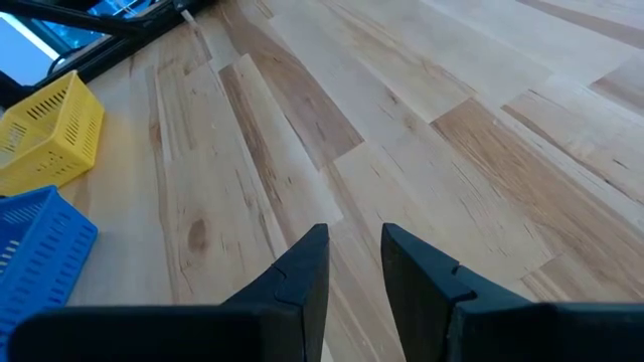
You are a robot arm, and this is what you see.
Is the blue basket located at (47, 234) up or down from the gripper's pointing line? down
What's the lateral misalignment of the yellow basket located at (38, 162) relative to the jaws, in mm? left 309 millimetres
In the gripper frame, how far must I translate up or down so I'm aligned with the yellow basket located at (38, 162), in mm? down 43 millimetres
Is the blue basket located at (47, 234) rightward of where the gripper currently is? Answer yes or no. no
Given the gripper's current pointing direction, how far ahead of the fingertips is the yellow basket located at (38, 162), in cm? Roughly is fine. 22 centimetres
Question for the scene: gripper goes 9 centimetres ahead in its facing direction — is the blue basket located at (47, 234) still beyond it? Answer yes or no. yes
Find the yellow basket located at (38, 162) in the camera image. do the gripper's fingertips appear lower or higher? lower
